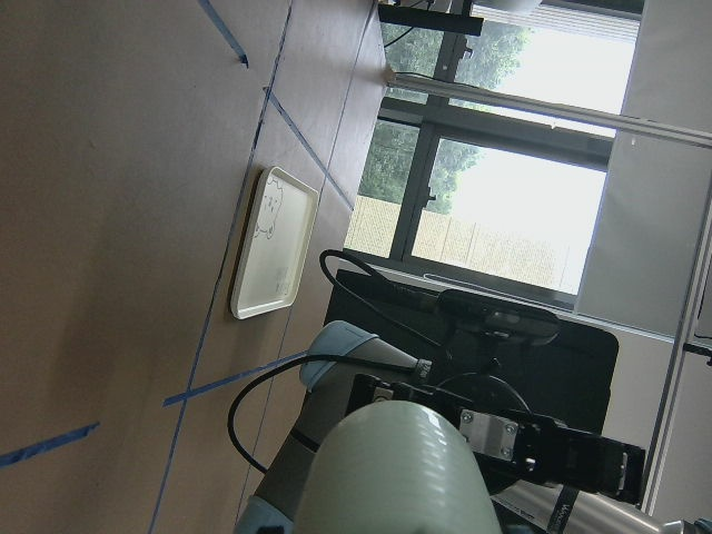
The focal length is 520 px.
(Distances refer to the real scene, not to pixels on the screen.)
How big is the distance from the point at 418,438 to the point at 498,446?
5.93 inches

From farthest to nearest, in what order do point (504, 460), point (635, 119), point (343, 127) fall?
1. point (635, 119)
2. point (343, 127)
3. point (504, 460)

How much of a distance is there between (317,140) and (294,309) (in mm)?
349

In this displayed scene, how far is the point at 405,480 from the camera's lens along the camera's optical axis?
12.1 cm

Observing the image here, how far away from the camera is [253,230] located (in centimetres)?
71.2

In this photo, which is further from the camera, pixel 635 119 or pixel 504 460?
pixel 635 119

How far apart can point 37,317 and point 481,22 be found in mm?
1135

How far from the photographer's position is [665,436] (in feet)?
4.286

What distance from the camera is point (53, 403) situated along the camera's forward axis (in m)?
0.400

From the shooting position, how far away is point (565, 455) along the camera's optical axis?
0.890ft

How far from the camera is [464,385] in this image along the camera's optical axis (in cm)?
36.3

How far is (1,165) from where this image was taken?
302 mm

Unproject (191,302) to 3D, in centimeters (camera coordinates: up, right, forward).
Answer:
(-3.7, -18.9, 59.5)

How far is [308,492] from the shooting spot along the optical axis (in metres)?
0.138

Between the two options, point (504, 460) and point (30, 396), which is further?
point (30, 396)

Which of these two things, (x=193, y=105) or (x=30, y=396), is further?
(x=193, y=105)

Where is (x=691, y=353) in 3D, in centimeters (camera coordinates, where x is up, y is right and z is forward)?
(-21.5, 86.5, 133.3)

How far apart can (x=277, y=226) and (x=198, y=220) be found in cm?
26.9

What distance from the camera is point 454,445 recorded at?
148 millimetres

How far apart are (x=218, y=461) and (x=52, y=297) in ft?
1.748

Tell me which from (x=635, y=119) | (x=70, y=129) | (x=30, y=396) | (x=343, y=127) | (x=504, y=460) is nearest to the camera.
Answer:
(x=504, y=460)

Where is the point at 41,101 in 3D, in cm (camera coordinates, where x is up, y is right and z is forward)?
(10.4, -19.5, 32.0)

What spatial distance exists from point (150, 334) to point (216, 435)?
0.327 m
